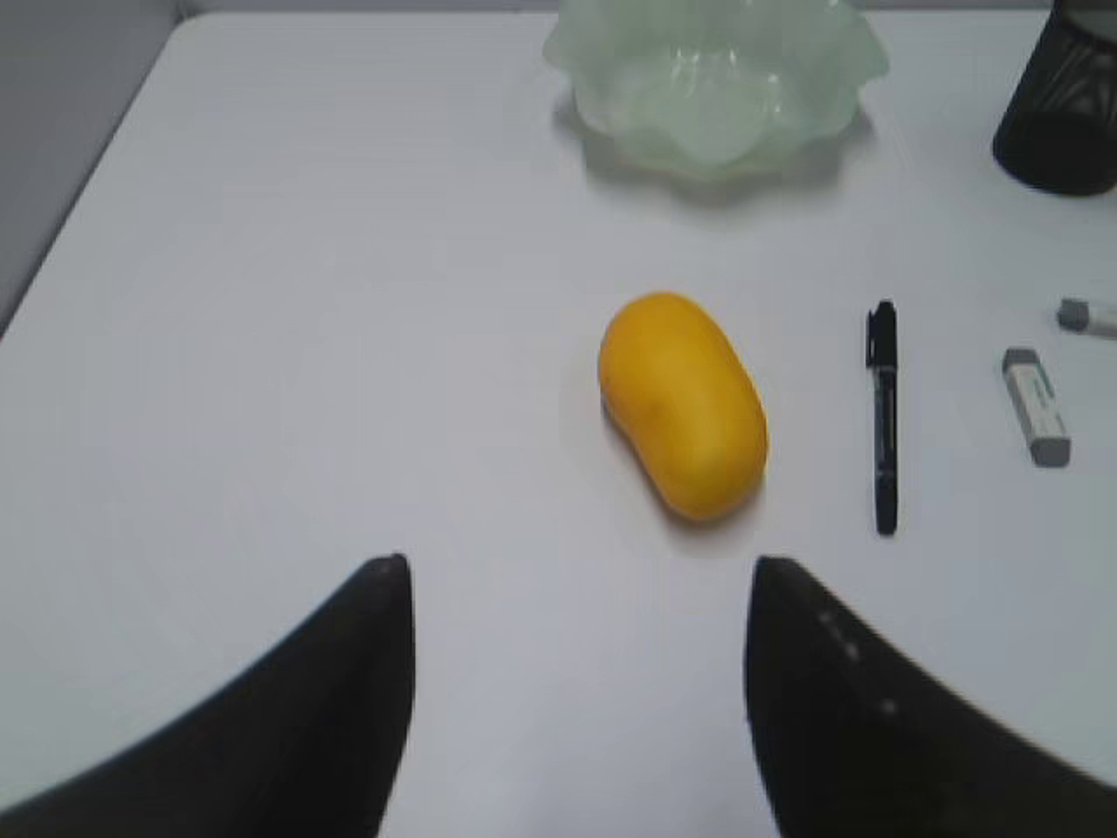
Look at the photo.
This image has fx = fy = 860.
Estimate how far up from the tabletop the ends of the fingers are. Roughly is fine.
23 cm
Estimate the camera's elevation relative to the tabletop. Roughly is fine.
34 cm
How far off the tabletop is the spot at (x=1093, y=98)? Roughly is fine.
7 cm
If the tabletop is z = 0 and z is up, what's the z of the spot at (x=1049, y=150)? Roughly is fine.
3 cm
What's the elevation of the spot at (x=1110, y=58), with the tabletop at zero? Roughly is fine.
9 cm
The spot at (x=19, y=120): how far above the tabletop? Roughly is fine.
6 cm
